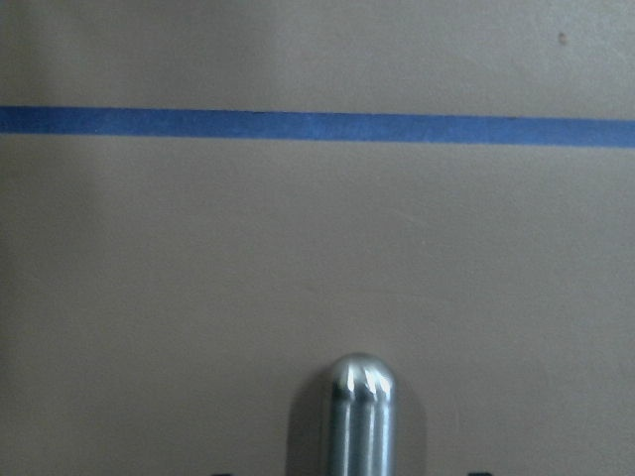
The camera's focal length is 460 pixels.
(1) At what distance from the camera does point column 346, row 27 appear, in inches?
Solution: 6.4 in
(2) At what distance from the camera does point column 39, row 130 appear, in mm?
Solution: 164 mm
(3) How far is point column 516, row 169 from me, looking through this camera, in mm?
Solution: 160 mm
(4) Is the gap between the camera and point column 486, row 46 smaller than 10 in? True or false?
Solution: true
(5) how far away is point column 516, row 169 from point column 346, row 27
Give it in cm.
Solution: 7.7 cm
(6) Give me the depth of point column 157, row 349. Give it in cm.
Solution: 16.3 cm
